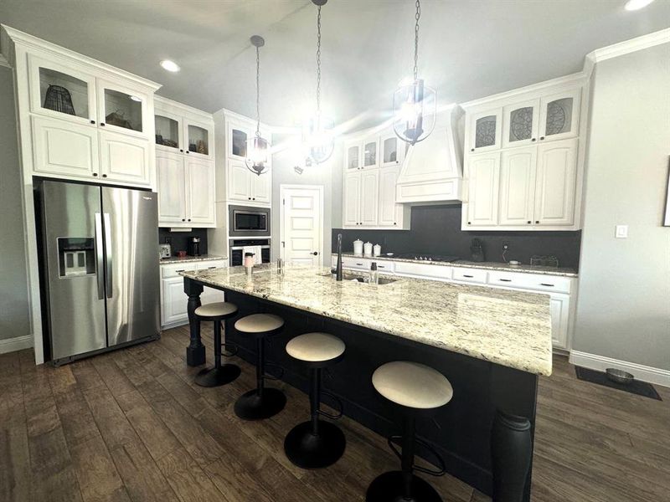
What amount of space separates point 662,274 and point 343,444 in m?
3.00

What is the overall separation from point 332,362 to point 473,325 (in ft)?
2.34

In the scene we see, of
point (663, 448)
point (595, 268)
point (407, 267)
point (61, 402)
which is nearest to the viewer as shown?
point (663, 448)

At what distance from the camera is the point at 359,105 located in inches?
138

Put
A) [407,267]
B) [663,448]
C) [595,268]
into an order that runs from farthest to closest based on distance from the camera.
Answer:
[407,267] → [595,268] → [663,448]

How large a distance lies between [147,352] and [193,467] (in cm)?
178

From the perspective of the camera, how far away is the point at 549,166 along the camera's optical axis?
294 centimetres

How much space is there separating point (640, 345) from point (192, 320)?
4101 millimetres

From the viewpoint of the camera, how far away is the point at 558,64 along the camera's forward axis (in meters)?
2.61

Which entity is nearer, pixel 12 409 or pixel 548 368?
pixel 548 368

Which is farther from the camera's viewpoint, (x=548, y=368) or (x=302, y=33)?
(x=302, y=33)

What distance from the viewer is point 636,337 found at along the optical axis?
2.39 metres

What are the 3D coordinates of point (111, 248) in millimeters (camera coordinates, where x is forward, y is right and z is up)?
(2693, -2259, 21)

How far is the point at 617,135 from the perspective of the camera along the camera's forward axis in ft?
7.95

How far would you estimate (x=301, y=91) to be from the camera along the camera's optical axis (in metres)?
3.16

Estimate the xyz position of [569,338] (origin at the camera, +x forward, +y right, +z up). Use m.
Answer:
(2.72, 2.39, -0.89)

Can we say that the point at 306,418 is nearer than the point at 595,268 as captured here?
Yes

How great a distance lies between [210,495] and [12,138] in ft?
12.7

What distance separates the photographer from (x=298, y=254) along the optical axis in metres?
4.97

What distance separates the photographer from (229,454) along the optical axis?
1.53m

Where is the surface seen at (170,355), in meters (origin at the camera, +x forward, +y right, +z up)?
(2.71, -1.68, -1.06)

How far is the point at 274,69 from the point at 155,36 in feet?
3.39

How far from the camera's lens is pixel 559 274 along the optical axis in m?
2.73
